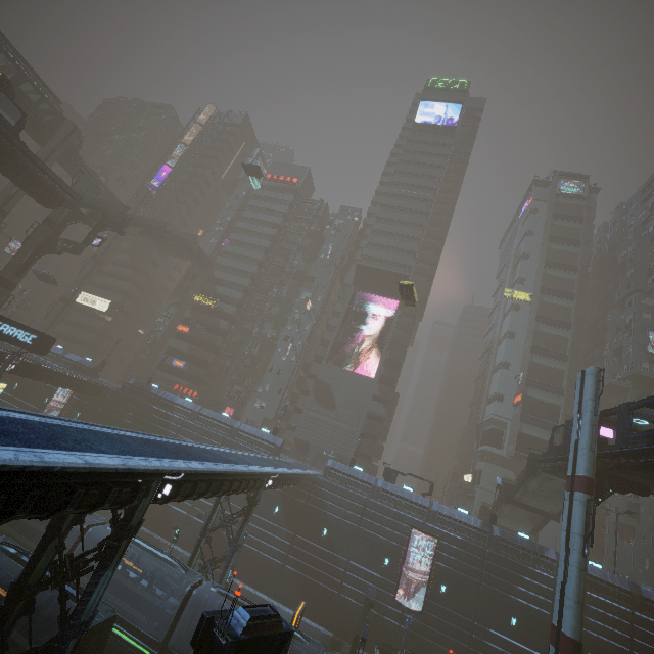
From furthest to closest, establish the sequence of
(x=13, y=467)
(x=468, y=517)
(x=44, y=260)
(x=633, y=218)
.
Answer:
(x=44, y=260), (x=633, y=218), (x=468, y=517), (x=13, y=467)

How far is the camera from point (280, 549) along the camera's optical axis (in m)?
34.1

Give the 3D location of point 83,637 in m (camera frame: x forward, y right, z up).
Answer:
(13.25, -9.88, -12.57)

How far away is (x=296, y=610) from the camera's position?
2120 cm

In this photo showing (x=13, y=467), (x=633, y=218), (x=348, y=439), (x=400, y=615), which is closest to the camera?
(x=13, y=467)

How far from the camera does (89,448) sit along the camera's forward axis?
9.51m

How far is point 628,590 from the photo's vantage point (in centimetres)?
2933

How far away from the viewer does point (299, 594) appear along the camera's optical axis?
32344 millimetres

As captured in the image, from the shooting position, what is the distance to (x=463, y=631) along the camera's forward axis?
29391mm

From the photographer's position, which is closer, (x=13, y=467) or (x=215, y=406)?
(x=13, y=467)

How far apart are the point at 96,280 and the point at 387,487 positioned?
69578 mm

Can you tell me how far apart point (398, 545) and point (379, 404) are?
21924mm

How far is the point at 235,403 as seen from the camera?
178ft

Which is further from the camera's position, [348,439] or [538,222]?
[538,222]

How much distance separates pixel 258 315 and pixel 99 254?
30.7 metres

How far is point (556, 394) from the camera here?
51781 millimetres

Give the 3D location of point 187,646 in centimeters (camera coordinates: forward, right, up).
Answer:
(1955, -834, -1909)

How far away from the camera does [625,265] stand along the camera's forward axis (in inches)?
2601

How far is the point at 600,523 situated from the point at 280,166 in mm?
88512

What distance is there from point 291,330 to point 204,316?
15.8 metres

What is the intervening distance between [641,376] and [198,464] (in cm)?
6530

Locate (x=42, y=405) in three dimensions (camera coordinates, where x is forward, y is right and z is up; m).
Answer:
(45.12, -39.27, -10.79)

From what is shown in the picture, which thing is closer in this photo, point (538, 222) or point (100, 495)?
point (100, 495)
